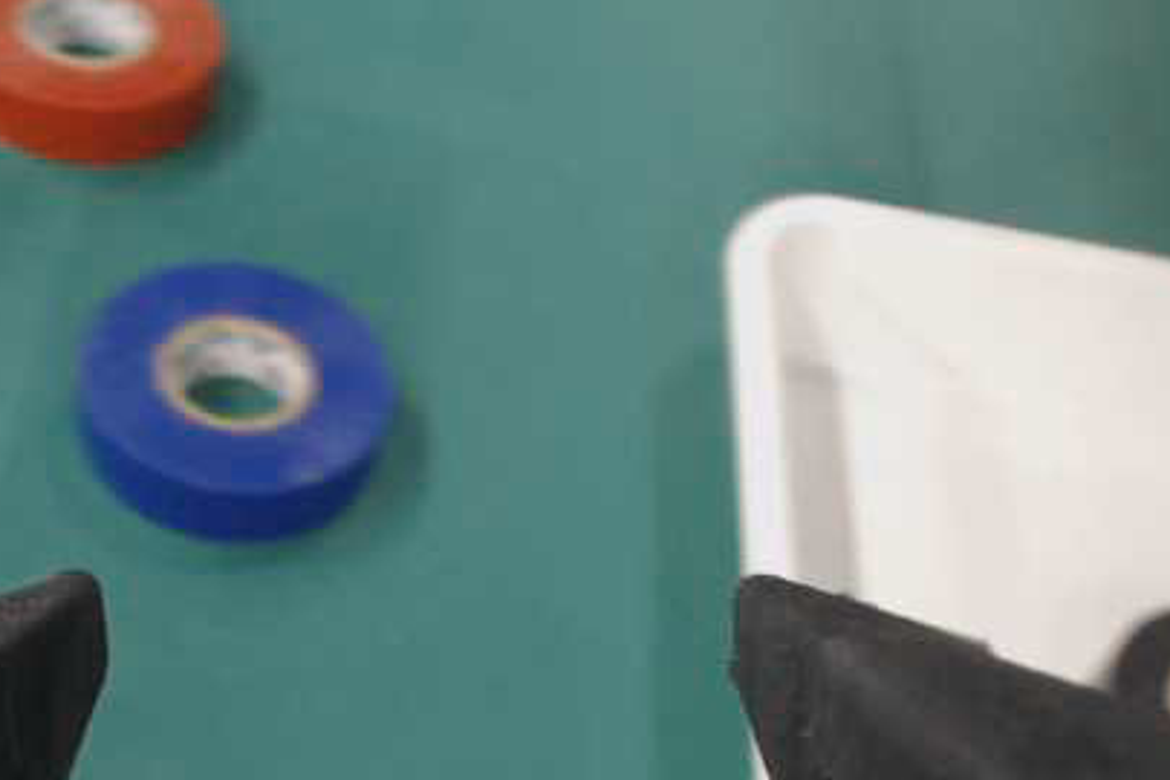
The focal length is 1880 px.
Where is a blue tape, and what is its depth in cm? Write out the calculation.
Position in the image: (183, 463)
Opposite edges: (82, 401), (391, 401)
Span in pixels = 391 − 82 = 309 px
Physical span ≈ 7.2 cm
Depth = focal length × physical span / span in pixels = 1880 × 7.2 / 309 = 43.8 cm
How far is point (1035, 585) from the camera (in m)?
0.469
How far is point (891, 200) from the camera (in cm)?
56.1
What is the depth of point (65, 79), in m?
0.493
